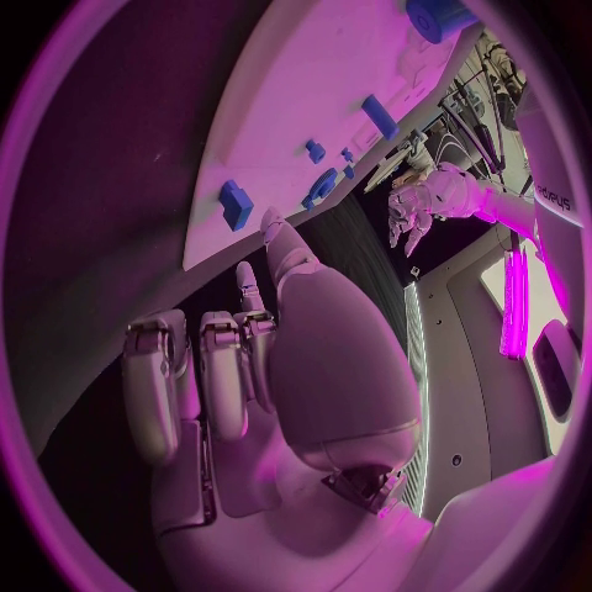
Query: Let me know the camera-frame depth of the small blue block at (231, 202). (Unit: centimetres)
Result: I'd say 11.2 cm.
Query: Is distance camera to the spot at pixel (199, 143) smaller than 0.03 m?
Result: no
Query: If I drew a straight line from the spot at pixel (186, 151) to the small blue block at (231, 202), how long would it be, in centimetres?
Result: Around 4.6 cm, point to point.
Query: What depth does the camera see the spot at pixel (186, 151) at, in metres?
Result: 0.070 m, roughly.
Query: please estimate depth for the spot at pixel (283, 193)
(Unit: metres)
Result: Roughly 0.201 m from the viewpoint.
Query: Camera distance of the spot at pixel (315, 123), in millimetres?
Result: Around 102 mm.
